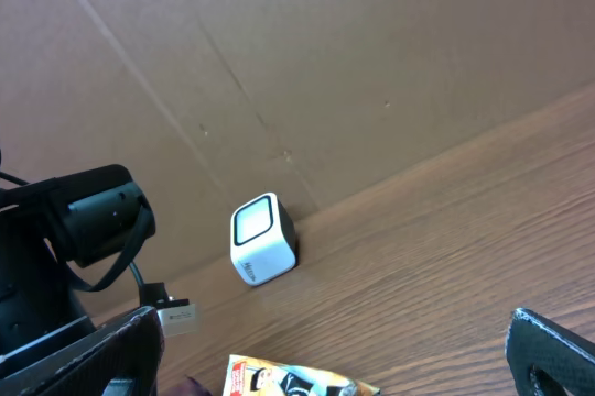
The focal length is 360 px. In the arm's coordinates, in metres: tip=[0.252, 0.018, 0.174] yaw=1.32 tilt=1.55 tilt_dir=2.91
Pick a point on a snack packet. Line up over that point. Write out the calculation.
Snack packet: at (259, 377)
Where the gripper would land: below the image
Error right in the image ≈ -0.140 m
Error up in the image ≈ 0.119 m
Image right, in the arm's axes = (cos(yaw), sin(yaw)) = (cos(1.32), sin(1.32)) = (0.248, 0.969)
Image up, in the arm's axes = (-sin(yaw), cos(yaw)) = (-0.969, 0.248)
Move = error right * image right + error up * image up = -0.140 * (0.248, 0.969) + 0.119 * (-0.969, 0.248) = (-0.150, -0.106) m
New position = tip + move = (0.252, 0.018) + (-0.150, -0.106) = (0.102, -0.088) m
Distance to move = sqrt((-0.150)^2 + (-0.106)^2) = 0.184 m
Lined up already (within 0.02 m)? 0.184 >= 0.02, so no
